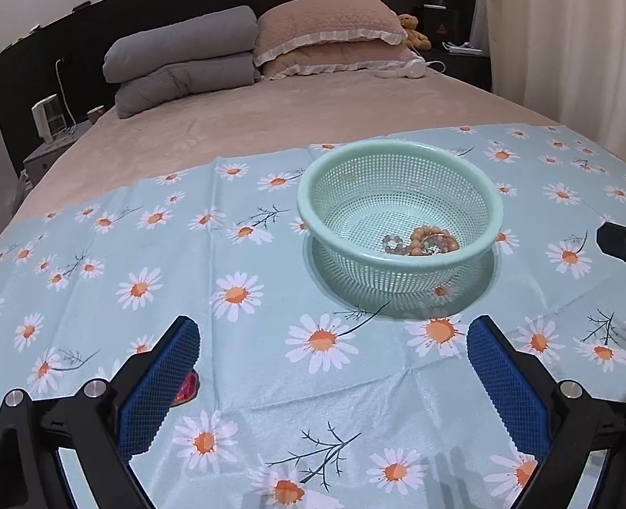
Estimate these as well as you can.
the daisy-print cloth at (236, 252) observed depth ... 37 cm
closer to viewer the bed at (279, 117) vs the surface at (371, 131) ... the surface at (371, 131)
camera range to the surface at (81, 180) ... 65 cm
direct distance the daisy-print cloth at (236, 252)–the bed at (279, 117) ... 53 cm
the surface at (112, 195) depth (from camera) ... 54 cm
